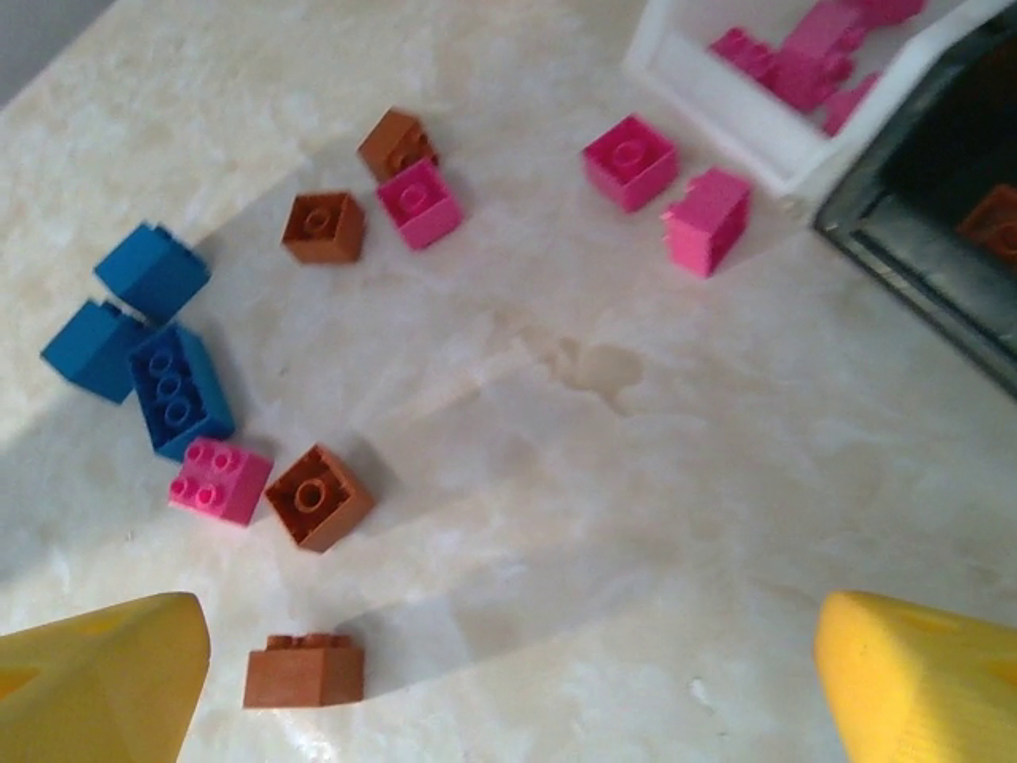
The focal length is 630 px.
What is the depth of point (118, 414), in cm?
32.8
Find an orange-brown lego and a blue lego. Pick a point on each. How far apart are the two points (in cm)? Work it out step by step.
Orange-brown lego: pixel (320, 499), depth ≈ 26.7 cm
Blue lego: pixel (150, 271), depth ≈ 32.0 cm
Difference in the image plane ≈ 15.0 cm
Depth difference = 32.0 - 26.7 = 5.3 cm
Distance = √(difference in the image plane² + depth difference²) = √(15.0² + 5.3²) = 15.9 cm
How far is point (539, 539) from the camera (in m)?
0.25
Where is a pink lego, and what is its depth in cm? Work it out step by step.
Pixel: (630, 162)
Edge pixels: (598, 189), (663, 139)
Size in pixels = √((663 - 598)² + (189 - 139)²) = 82 px
True size ≈ 3.6 cm
Depth = focal length · true size / size in pixels = 630 · 3.6 / 82 = 27.7 cm
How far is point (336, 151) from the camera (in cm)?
36.4
